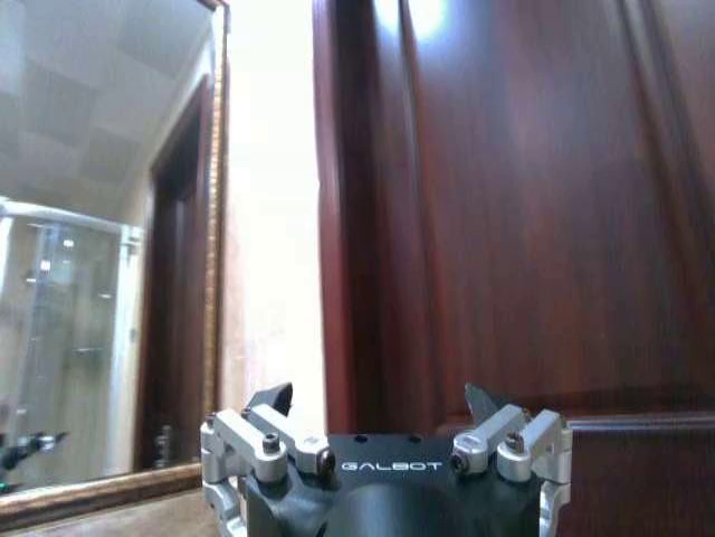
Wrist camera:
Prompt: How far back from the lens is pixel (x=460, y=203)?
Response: Close to 70.3 centimetres.

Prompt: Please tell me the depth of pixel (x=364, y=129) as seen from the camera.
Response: Roughly 88.6 centimetres.

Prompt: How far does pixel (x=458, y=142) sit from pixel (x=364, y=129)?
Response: Estimated: 25.4 centimetres.

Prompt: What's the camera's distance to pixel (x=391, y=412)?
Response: 74.9 centimetres or so.

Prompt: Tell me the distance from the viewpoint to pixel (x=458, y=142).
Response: It's about 72.6 centimetres away.

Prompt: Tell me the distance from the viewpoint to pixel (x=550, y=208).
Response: Its depth is about 58.9 centimetres.

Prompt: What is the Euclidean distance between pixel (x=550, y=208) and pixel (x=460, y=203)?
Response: My estimate is 16.3 centimetres.

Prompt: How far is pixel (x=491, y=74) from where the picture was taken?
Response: About 69.7 centimetres from the camera.

